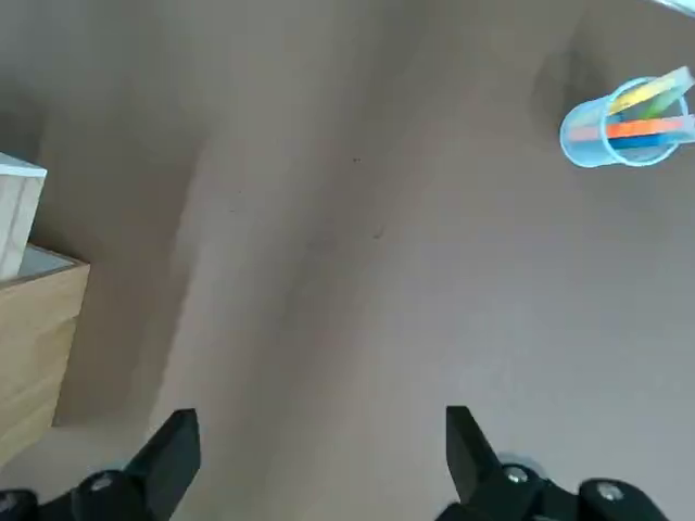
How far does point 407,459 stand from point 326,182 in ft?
1.358

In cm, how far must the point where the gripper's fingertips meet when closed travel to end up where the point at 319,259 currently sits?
41.3

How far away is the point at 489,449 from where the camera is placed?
0.110m

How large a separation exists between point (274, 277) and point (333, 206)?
0.408ft

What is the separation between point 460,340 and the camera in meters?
0.580

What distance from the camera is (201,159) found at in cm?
54.2

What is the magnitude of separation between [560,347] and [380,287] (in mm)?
266

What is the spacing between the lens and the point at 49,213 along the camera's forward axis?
0.556 meters

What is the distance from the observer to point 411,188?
0.546 metres

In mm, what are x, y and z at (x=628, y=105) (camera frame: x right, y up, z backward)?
(305, 171, -456)

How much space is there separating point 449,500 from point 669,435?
331 mm

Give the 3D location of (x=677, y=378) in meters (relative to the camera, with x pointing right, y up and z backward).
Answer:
(0.462, -0.163, -0.587)

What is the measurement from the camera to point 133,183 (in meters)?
0.549

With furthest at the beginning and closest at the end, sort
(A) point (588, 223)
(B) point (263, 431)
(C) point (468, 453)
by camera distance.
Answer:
1. (B) point (263, 431)
2. (A) point (588, 223)
3. (C) point (468, 453)

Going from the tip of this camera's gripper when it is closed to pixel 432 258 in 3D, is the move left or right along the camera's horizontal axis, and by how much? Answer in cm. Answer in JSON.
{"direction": "right", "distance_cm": 12.0}

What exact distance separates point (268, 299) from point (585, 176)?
0.447 m

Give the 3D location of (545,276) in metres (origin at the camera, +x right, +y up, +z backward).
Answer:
(0.265, -0.019, -0.564)

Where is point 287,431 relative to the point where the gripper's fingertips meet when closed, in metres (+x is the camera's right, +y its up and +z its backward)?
(-0.081, -0.190, -0.450)

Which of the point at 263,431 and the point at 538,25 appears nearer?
the point at 538,25

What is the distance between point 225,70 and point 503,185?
0.382 m

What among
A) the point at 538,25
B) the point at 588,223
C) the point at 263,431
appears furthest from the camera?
the point at 263,431

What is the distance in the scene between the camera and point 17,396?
0.506m

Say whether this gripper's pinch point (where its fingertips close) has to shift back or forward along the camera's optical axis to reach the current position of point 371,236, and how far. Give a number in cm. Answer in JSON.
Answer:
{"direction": "forward", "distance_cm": 40.1}

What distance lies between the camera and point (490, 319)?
0.575 metres

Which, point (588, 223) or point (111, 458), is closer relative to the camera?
point (588, 223)

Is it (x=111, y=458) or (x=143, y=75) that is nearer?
(x=143, y=75)

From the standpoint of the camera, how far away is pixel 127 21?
515mm
